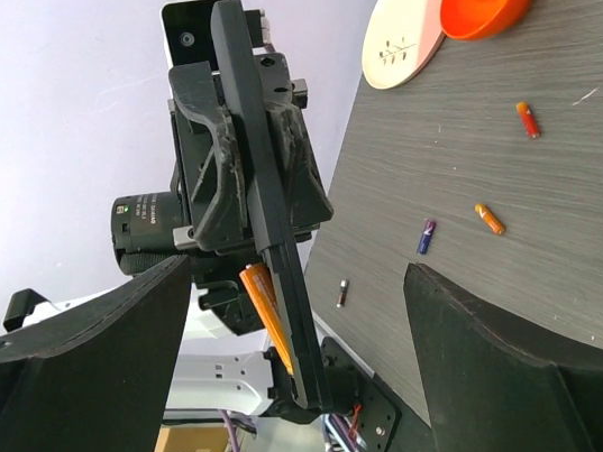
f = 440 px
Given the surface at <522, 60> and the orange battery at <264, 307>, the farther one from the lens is the surface at <522, 60>.
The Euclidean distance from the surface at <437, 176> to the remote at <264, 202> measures 17 in.
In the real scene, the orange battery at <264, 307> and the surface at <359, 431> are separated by 19 in, point to point.
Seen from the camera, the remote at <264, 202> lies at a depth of 6 in.
